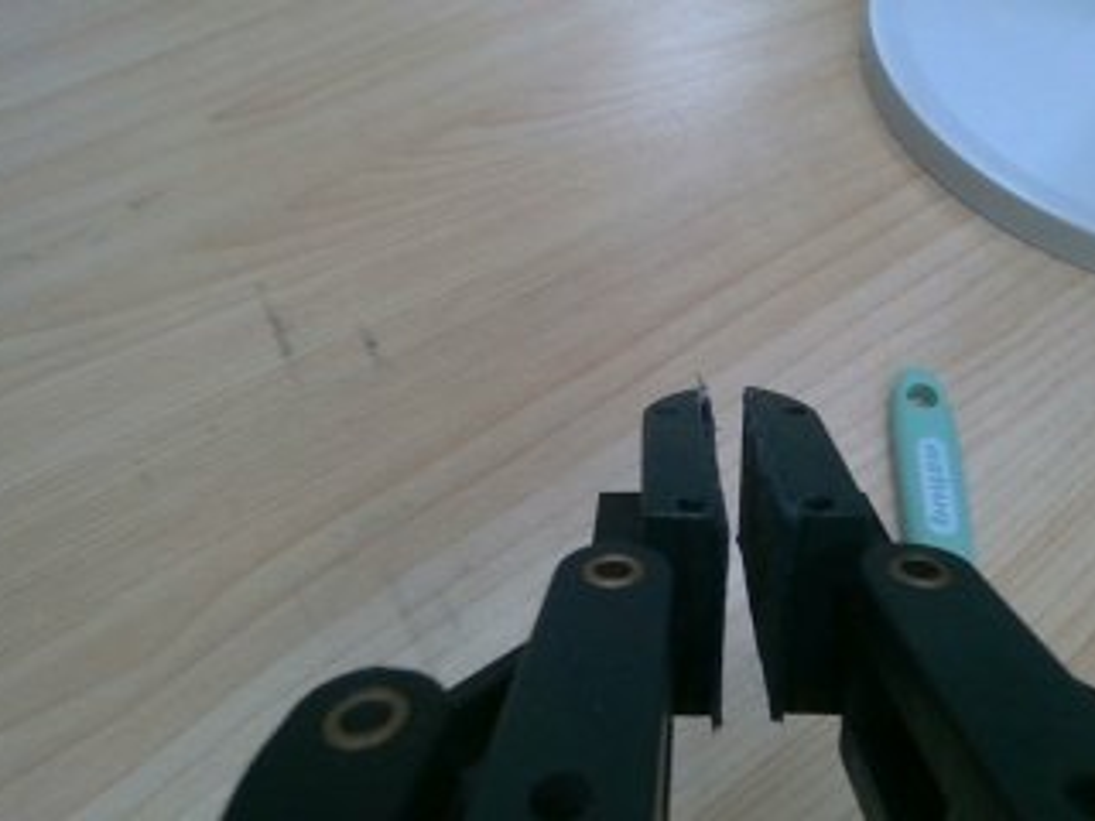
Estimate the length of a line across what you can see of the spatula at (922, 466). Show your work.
Actual size ≈ 1.4 cm
Edge pixels: (899, 470), (960, 462)
Size in pixels = sqrt((960 - 899)^2 + (470 - 462)^2) = 62 px
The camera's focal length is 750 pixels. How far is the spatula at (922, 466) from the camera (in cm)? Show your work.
Distance = focal length * actual size / size in pixels = 750 * 1.4 / 62 = 16.9 cm
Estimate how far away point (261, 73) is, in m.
0.261
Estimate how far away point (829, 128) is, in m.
0.240
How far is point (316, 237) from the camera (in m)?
0.222
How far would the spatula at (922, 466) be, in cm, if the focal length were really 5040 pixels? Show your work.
Distance = focal length * actual size / size in pixels = 5040 * 1.4 / 62 = 113.8 cm
